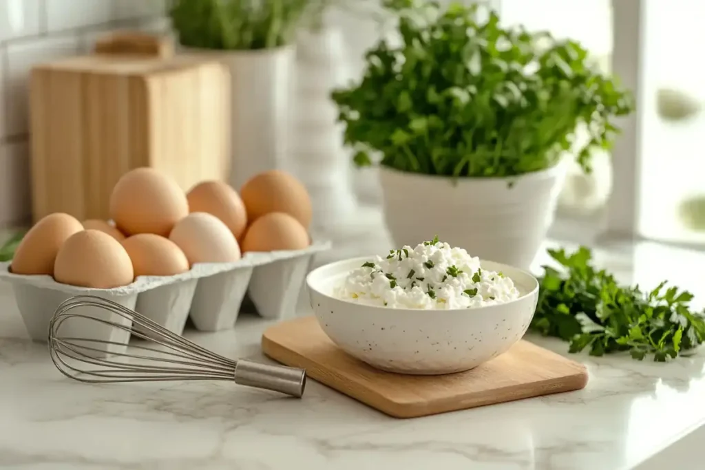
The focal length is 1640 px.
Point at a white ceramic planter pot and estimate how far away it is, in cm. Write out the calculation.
Pixel: (473, 211)
Edge pixels: (384, 206), (552, 217)
Size in pixels = √((552 − 384)² + (217 − 206)²) = 168 px
Real size ≈ 12.4 cm
Depth = focal length × real size / size in pixels = 1640 × 12.4 / 168 = 121.0 cm
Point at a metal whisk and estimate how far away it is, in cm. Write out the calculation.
Pixel: (150, 356)
Edge pixels: (51, 331), (304, 386)
Size in pixels = √((304 − 51)² + (386 − 331)²) = 259 px
Real size ≈ 16.3 cm
Depth = focal length × real size / size in pixels = 1640 × 16.3 / 259 = 103.2 cm
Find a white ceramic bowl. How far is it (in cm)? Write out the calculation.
Pixel: (420, 326)
Edge pixels: (319, 320), (524, 330)
Size in pixels = √((524 − 319)² + (330 − 320)²) = 205 px
Real size ≈ 12.5 cm
Depth = focal length × real size / size in pixels = 1640 × 12.5 / 205 = 100.0 cm
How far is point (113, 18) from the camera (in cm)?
145.5
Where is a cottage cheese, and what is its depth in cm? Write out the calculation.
Pixel: (427, 280)
Edge pixels: (345, 278), (513, 283)
Size in pixels = √((513 − 345)² + (283 − 278)²) = 168 px
Real size ≈ 10.4 cm
Depth = focal length × real size / size in pixels = 1640 × 10.4 / 168 = 101.5 cm
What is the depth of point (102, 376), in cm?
101.6
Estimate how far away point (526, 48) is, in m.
1.229
